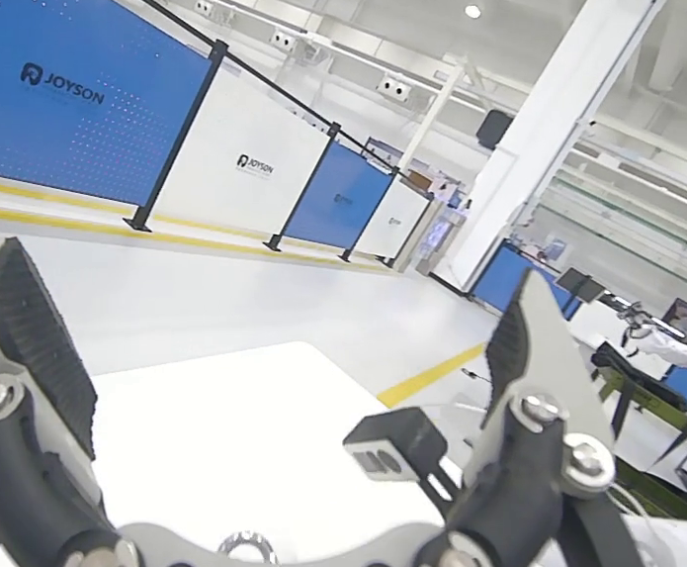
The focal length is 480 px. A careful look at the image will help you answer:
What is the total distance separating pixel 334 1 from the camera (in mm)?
8086

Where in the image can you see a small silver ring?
(245, 540)

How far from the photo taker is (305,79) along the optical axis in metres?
8.187

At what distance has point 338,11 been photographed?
8.140 meters

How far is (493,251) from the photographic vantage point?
719.9 centimetres

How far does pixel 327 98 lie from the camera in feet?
26.831
